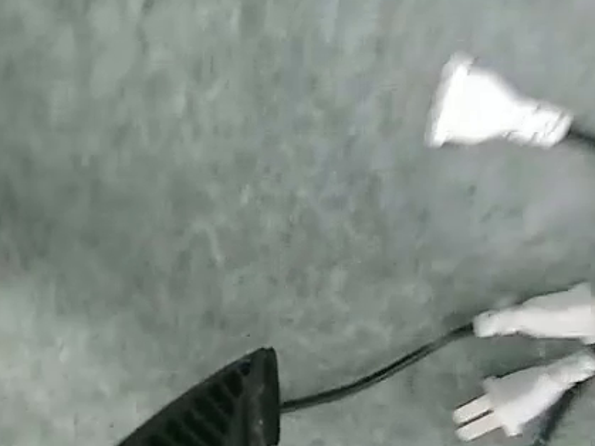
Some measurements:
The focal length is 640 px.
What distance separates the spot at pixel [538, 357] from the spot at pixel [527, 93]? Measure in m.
0.096 m
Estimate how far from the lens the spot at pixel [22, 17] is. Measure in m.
0.194 m
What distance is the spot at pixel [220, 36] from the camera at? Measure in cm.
19.4 cm
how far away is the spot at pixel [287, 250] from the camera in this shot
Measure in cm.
21.7 cm
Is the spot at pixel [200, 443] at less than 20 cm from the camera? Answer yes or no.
Yes
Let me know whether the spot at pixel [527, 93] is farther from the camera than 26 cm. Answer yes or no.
No
